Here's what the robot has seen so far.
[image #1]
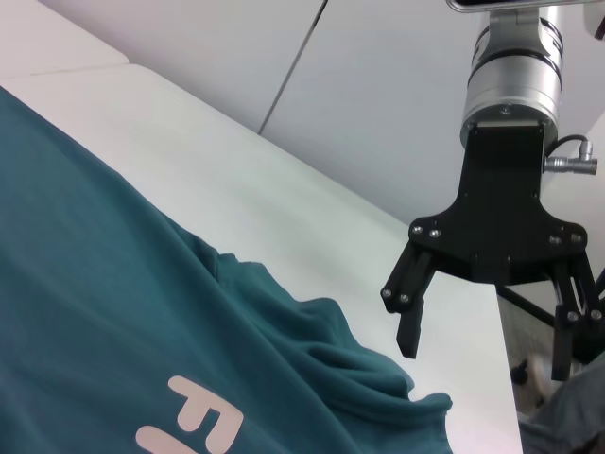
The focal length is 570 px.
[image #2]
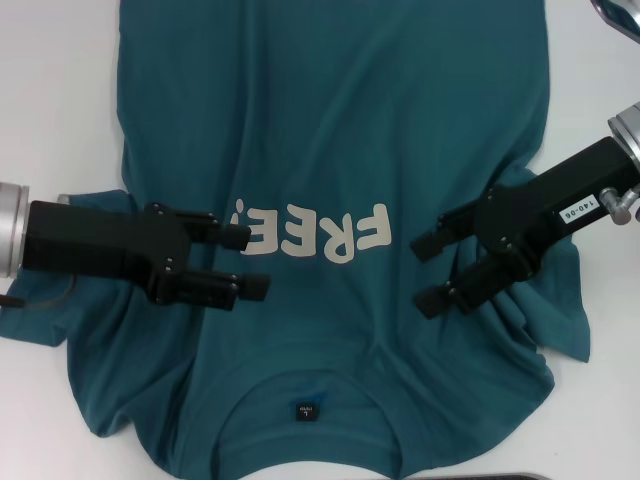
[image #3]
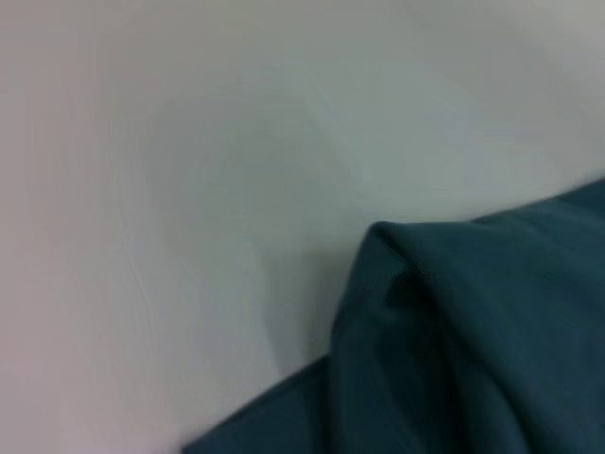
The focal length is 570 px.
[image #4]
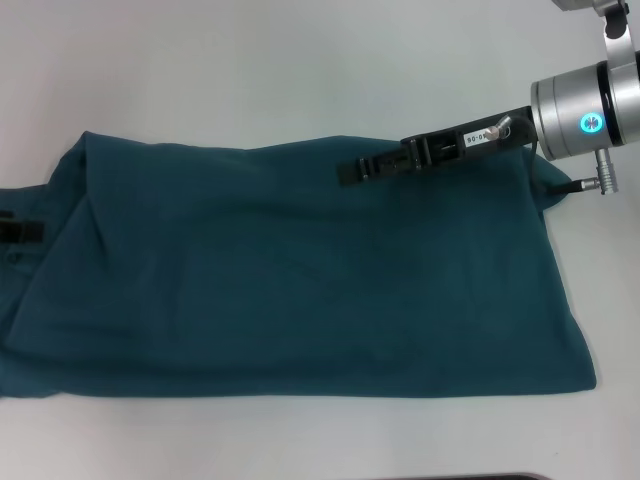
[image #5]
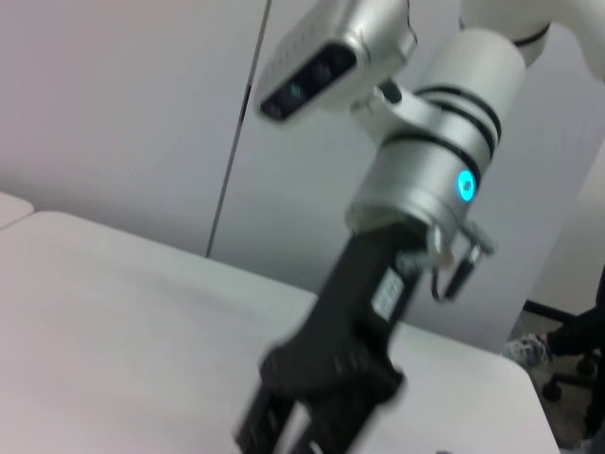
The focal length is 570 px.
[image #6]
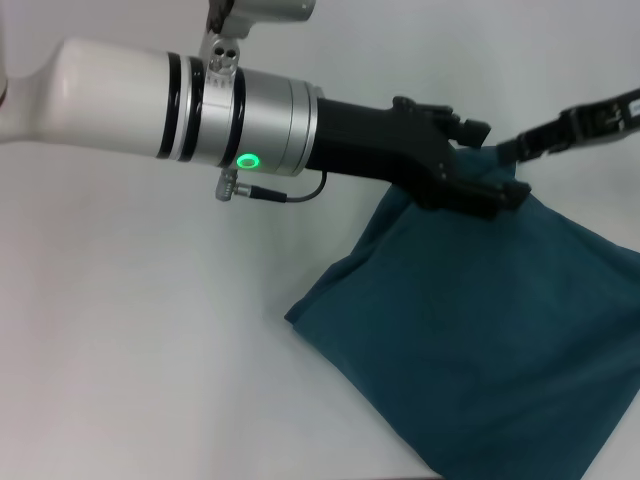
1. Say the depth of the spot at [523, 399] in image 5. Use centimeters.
Roughly 58.4 cm.
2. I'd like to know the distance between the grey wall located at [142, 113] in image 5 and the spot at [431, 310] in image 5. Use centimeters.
Roughly 42.0 cm.
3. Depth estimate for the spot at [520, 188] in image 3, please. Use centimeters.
Roughly 32.5 cm.
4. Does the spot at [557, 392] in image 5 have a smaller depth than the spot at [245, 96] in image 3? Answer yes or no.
No.
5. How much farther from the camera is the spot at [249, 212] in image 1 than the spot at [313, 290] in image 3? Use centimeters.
34.3 cm.
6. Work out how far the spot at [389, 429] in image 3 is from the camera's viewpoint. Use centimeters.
Roughly 21.6 cm.
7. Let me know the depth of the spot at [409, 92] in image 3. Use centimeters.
Roughly 34.2 cm.
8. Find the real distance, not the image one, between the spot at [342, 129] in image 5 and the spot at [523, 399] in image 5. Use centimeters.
Roughly 33.9 cm.
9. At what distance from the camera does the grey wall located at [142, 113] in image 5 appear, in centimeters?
Roughly 68.4 cm.
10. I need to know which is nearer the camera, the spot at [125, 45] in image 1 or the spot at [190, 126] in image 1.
The spot at [190, 126] in image 1.
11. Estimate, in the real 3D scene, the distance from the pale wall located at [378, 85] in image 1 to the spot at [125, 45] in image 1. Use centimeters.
Roughly 37.8 cm.
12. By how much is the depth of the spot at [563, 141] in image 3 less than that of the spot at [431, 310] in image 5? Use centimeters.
34.2 cm.
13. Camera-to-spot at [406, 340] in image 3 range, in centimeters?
Roughly 23.6 cm.
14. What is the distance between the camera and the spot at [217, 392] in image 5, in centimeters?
Roughly 46.6 cm.
